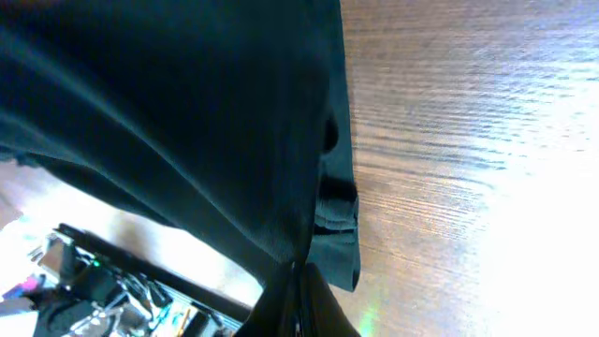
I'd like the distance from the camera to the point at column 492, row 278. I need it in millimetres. 172 millimeters.
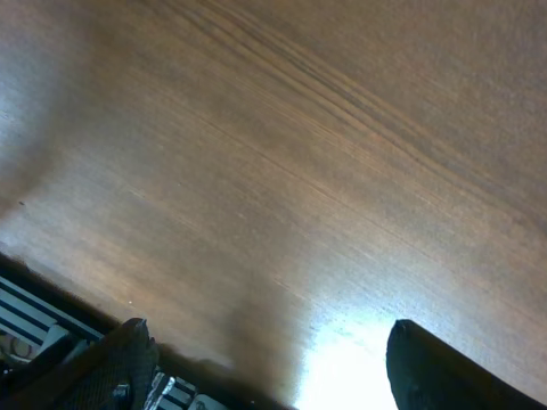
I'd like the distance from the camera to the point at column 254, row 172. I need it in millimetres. 371 millimeters.
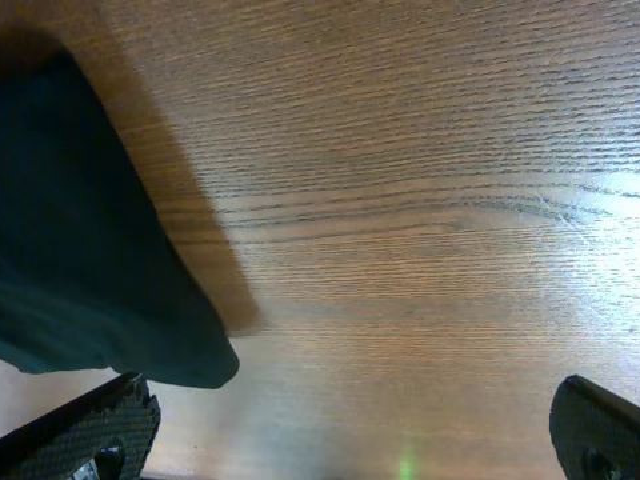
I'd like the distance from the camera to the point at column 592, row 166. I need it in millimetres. 159 millimeters.
